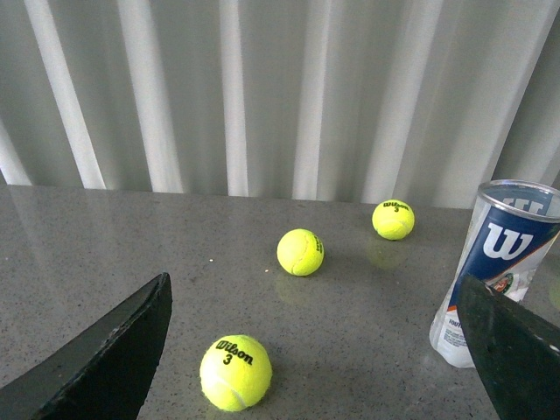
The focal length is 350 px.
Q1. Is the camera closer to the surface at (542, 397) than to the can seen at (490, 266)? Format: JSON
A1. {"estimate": true}

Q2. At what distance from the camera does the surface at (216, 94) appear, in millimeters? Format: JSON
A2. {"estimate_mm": 624}

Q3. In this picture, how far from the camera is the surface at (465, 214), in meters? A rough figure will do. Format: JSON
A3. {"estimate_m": 0.70}

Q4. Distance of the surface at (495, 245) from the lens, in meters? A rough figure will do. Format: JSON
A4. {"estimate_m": 0.30}

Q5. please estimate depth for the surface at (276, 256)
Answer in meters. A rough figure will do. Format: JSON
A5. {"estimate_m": 0.55}

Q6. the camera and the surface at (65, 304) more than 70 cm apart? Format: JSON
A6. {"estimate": false}

